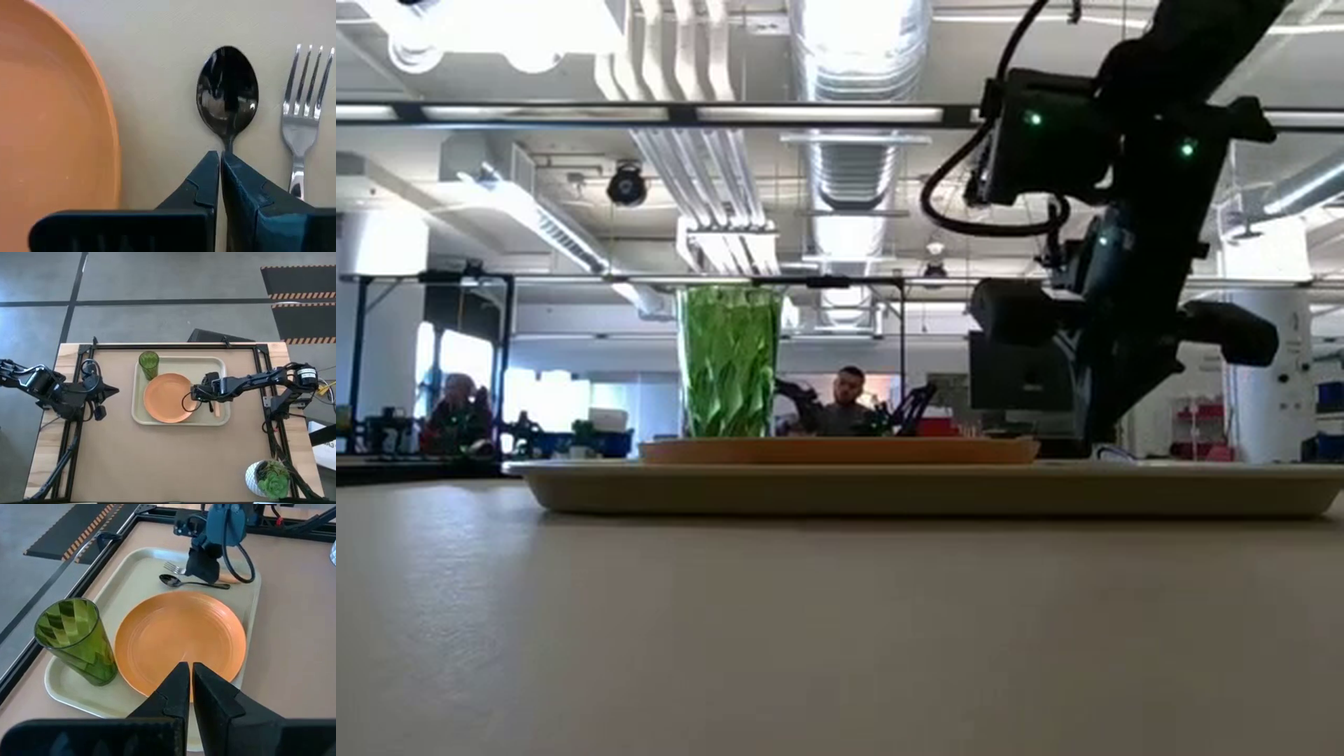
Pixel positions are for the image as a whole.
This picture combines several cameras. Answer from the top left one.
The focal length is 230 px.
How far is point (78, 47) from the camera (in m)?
0.141
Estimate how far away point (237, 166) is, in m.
0.088
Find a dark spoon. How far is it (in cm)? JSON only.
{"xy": [227, 88], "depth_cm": 14.9}
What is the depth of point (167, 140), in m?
0.157
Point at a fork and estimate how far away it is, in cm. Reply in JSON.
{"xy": [305, 105], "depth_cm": 15.4}
